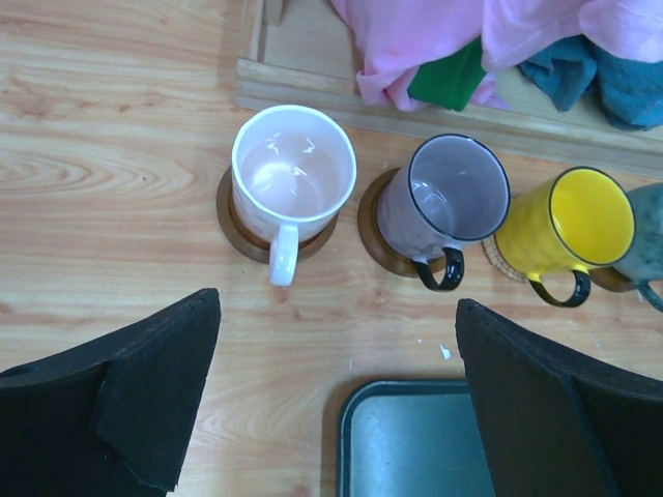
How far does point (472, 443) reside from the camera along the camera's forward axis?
365 mm

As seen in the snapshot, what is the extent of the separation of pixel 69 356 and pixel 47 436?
0.99 inches

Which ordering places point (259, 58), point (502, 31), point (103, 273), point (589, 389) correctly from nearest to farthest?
1. point (589, 389)
2. point (502, 31)
3. point (103, 273)
4. point (259, 58)

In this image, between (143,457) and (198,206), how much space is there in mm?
286

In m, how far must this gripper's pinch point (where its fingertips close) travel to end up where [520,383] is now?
0.071

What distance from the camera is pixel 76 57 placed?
35.8 cm

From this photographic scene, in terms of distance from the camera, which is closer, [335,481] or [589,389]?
[589,389]

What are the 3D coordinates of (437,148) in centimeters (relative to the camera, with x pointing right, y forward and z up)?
(8.1, 32.9, 8.4)

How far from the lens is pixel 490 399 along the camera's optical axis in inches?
4.44

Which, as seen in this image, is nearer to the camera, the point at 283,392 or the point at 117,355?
the point at 117,355

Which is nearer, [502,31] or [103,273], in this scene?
[502,31]

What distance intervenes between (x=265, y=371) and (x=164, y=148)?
0.705ft

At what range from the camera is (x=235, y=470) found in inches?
12.43

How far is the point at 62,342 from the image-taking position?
1.004 ft

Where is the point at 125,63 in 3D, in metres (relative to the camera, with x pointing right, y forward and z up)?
(-0.195, 0.368, 0.173)

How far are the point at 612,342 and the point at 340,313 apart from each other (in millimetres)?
302

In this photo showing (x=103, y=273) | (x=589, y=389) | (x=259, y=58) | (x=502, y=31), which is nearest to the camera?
(x=589, y=389)

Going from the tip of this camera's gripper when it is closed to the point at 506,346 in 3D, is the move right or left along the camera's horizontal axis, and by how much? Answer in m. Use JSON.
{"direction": "right", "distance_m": 0.044}

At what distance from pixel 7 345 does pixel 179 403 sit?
0.274 meters

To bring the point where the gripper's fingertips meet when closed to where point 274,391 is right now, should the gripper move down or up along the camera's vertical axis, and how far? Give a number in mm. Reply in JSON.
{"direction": "down", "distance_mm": 98}

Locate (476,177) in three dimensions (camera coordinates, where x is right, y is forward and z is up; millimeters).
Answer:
(118, 344, 64)

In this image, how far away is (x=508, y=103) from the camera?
0.455 metres

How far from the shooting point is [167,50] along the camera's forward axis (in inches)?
14.95

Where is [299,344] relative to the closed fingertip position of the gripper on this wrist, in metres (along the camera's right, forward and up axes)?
(-0.032, 0.200, -0.061)

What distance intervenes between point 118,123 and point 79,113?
3.3 cm

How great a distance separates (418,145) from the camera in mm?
422

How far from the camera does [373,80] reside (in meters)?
0.289
